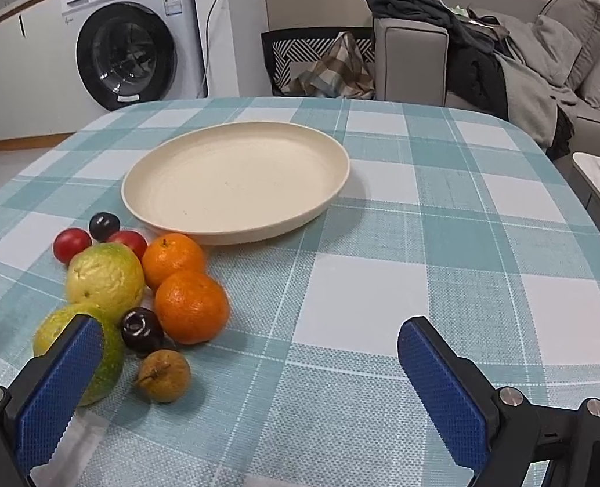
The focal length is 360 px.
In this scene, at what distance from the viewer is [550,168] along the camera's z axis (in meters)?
0.338

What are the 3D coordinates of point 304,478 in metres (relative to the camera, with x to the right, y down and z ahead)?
(0.005, 0.102, 0.131)

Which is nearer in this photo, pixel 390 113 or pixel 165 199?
pixel 165 199

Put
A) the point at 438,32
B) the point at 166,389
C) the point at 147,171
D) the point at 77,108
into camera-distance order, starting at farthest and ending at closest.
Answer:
the point at 77,108, the point at 438,32, the point at 147,171, the point at 166,389

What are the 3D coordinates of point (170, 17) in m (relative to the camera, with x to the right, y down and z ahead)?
(-0.434, -0.798, 1.012)

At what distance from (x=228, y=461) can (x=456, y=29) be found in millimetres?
1071

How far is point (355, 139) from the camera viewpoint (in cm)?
39.1

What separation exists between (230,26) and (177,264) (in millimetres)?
1167

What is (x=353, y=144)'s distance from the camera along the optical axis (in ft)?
1.244

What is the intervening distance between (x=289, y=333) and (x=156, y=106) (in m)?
0.495

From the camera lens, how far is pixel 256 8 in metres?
1.291

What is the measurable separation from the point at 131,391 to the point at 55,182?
1.020 feet

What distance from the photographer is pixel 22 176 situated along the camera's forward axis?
14.41 inches

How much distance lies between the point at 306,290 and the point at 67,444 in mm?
165

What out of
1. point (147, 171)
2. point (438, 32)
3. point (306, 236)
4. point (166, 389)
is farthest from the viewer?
point (438, 32)

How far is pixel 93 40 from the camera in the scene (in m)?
1.065

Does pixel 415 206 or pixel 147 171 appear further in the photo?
pixel 147 171

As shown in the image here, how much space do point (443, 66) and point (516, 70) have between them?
0.824 ft

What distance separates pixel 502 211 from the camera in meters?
0.276

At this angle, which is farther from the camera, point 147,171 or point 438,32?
point 438,32

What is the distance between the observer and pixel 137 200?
275 mm

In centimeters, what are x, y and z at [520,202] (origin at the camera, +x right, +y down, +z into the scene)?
(20.8, -3.5, 28.7)

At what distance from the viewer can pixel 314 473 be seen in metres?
0.133
